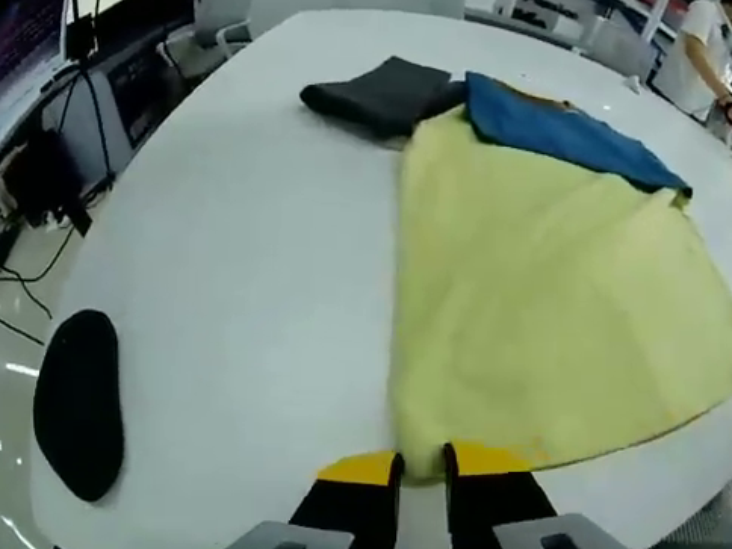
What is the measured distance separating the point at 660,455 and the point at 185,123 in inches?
19.13

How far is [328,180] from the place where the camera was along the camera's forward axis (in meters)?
0.213

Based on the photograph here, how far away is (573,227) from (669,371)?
124 mm

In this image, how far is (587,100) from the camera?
0.399m

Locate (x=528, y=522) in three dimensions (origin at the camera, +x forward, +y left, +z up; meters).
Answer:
(0.049, -0.034, -0.055)

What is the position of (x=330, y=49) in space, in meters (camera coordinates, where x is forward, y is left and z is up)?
(0.417, 0.072, 0.357)

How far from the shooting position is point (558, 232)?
0.623ft

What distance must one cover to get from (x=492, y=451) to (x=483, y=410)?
39 millimetres

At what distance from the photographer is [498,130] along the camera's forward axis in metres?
0.249

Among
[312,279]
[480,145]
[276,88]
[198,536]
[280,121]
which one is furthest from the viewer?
[276,88]

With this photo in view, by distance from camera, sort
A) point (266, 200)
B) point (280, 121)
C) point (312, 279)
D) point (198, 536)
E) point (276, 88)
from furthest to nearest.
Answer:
point (276, 88) > point (280, 121) > point (266, 200) > point (312, 279) > point (198, 536)

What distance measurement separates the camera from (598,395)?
0.125 metres

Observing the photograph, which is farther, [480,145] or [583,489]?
[480,145]

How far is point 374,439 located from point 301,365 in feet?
0.152

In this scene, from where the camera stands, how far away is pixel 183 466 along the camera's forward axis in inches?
4.34

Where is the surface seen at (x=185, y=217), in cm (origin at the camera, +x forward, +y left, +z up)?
(19.6, 12.7, 4.2)

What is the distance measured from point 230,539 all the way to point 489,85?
0.390m

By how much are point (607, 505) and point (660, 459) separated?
1.98 inches

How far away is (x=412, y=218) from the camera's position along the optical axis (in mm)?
192

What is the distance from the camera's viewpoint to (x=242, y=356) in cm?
14.2

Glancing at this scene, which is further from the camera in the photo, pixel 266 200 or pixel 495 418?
pixel 266 200

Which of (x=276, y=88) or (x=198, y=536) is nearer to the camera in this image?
(x=198, y=536)

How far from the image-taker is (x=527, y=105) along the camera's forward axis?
0.886 feet
